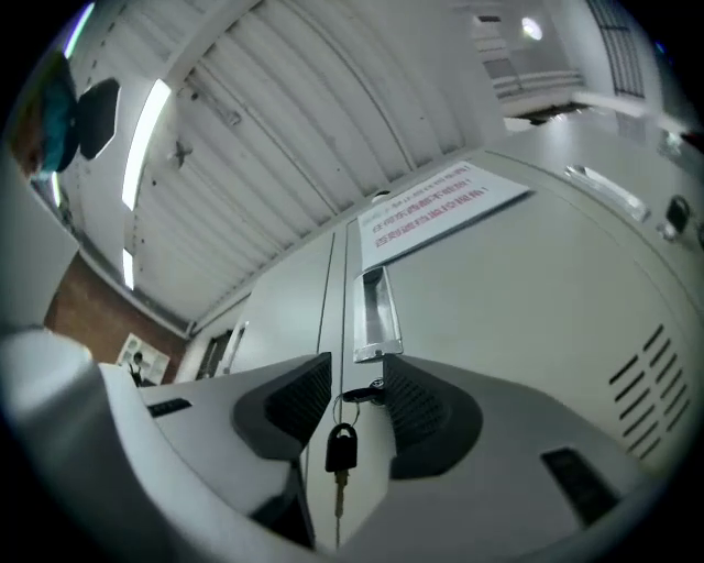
Point (202, 255): how much farther than point (261, 214), in cm? Round it. Just the number. 27
Guess how far point (406, 301) is from the lens. Report lengths in cm. Round it. Just the number. 14
farther from camera: point (218, 274) or point (325, 125)? point (218, 274)
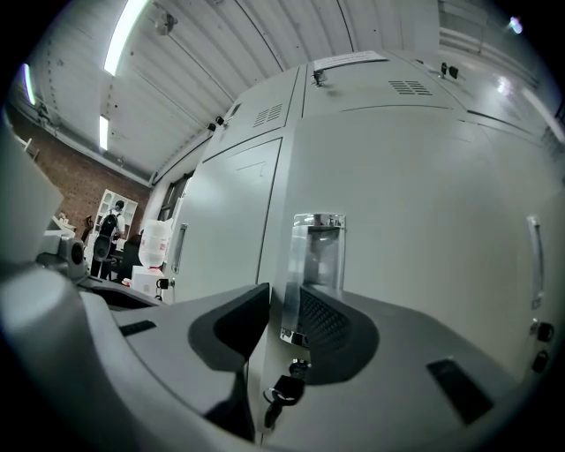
Guess how far point (276, 297) is from the lens. Report lengths in cm. Round it. Just the number. 13
farther from camera: point (242, 109) or point (324, 213)? point (242, 109)
